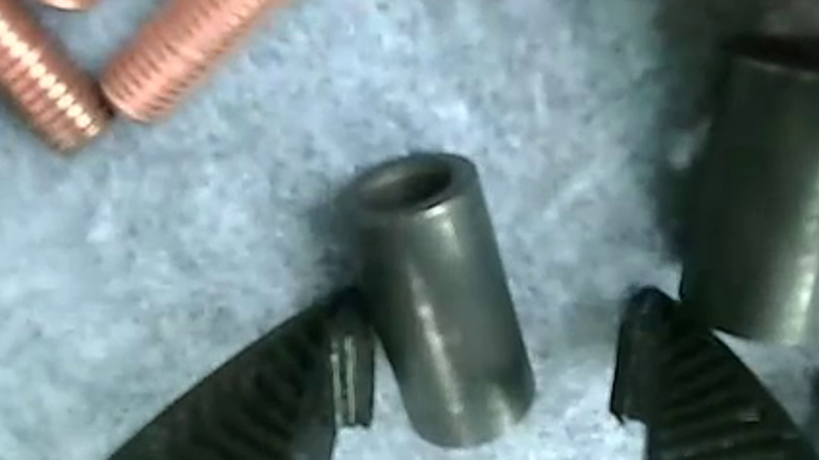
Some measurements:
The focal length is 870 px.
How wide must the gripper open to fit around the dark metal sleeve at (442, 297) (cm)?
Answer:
Somewhere near 1.7 cm.
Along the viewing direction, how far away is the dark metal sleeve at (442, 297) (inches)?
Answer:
Its depth is about 3.9 in.
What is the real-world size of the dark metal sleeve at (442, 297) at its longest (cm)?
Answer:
close to 3.7 cm
